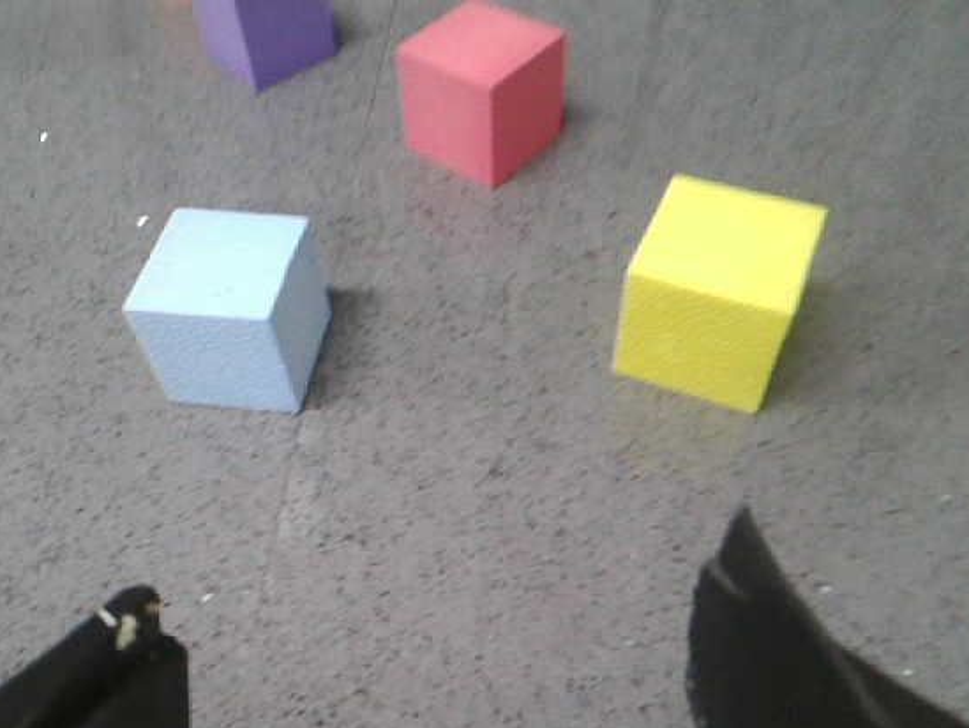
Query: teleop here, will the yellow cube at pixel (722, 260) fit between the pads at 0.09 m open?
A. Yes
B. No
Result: A. Yes
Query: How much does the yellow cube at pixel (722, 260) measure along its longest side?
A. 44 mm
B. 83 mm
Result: B. 83 mm
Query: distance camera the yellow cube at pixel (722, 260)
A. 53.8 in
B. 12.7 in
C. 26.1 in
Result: B. 12.7 in
